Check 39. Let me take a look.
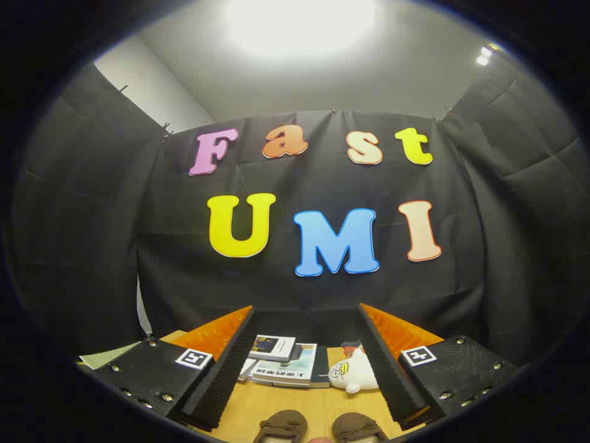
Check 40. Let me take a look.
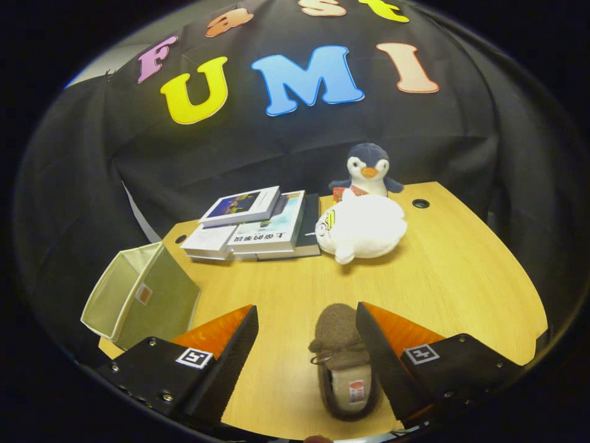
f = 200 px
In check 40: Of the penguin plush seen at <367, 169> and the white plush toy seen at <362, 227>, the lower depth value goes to the white plush toy.
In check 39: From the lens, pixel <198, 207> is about 91.4 cm away.
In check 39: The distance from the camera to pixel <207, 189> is 93.7 cm.
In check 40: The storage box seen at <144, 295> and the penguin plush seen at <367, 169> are 53.6 cm apart.
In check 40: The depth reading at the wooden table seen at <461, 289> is 26.0 cm.
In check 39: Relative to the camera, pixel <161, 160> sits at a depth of 99.6 cm.
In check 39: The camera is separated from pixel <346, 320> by 71.0 cm.
